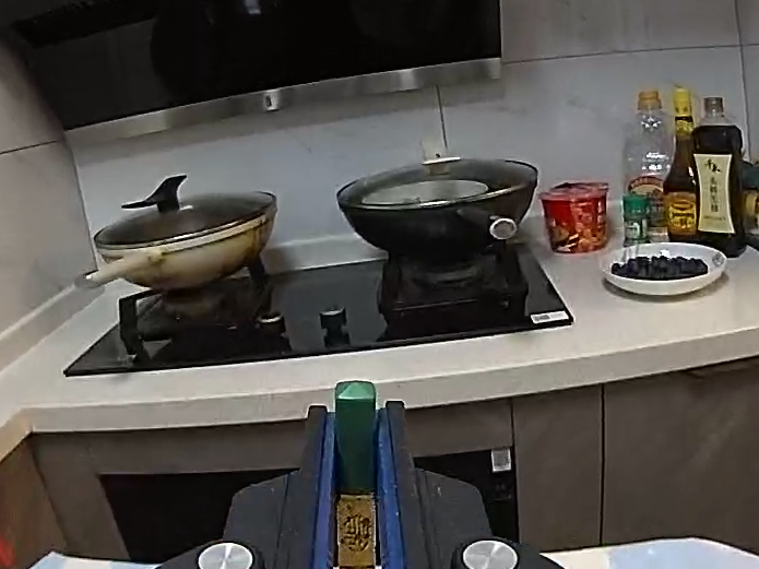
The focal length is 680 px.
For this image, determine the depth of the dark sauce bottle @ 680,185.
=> approximately 110.6 cm
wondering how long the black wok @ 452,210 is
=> approximately 28.2 cm
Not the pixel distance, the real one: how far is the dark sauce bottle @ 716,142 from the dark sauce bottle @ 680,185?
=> approximately 12.5 cm
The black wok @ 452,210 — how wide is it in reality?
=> approximately 15.5 cm
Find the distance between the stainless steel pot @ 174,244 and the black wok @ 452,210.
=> approximately 42.0 cm
